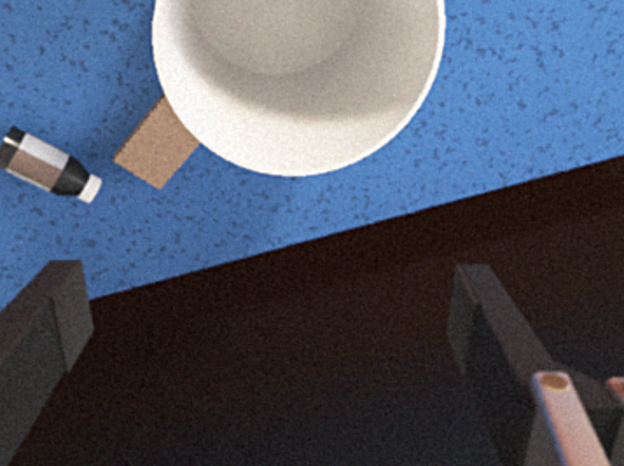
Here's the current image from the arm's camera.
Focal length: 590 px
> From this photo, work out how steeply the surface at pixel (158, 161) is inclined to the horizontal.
0°
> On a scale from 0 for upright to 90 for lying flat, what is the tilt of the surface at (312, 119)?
5°
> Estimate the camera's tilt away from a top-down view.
37°
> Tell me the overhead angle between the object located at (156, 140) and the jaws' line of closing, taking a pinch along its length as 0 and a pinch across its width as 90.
48°
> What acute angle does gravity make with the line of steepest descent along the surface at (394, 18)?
6°
